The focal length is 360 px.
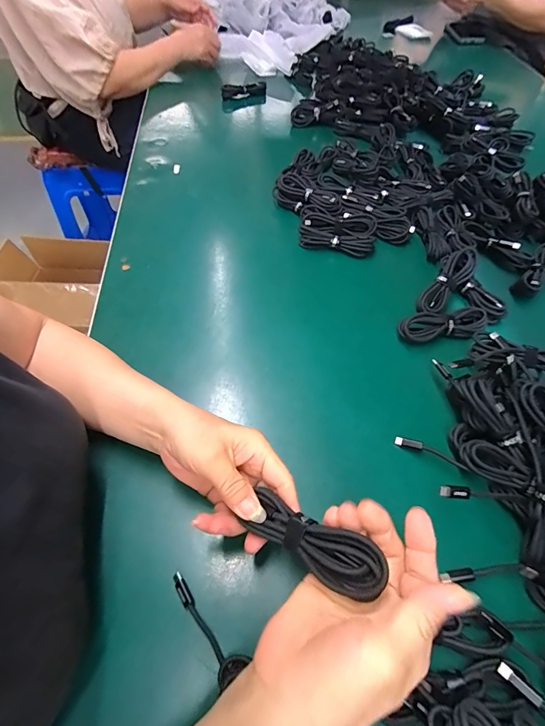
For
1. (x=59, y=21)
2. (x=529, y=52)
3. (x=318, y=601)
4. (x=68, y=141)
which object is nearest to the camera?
(x=318, y=601)

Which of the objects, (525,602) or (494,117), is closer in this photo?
(525,602)

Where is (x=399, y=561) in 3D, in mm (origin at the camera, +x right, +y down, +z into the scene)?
(79, 123, 226)

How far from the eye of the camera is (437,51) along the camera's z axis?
116.5cm

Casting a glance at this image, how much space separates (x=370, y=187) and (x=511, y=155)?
0.893ft

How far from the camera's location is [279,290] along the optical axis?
1.109 meters

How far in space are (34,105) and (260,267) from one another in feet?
2.389

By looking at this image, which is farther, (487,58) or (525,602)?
(487,58)

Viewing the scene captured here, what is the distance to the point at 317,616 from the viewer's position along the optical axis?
0.213 m

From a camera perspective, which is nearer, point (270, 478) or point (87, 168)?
point (270, 478)

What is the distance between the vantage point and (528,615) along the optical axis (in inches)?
11.34

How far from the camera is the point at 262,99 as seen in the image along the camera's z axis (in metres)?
0.858

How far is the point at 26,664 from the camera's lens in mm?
185

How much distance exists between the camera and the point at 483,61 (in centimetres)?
101.9

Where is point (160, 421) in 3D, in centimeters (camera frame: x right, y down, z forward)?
(-9.3, 4.8, 30.2)

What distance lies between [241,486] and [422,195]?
563 mm

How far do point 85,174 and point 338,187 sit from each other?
85.5 cm

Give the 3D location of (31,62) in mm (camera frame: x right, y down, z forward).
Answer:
(-535, -669, 810)

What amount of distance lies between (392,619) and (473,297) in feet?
1.378

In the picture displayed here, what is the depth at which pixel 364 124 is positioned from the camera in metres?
0.748

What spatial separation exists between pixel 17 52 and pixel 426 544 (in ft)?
3.960

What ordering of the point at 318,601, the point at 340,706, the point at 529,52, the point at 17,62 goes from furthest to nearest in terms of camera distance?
the point at 529,52
the point at 17,62
the point at 318,601
the point at 340,706

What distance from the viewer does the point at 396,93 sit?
0.783 metres
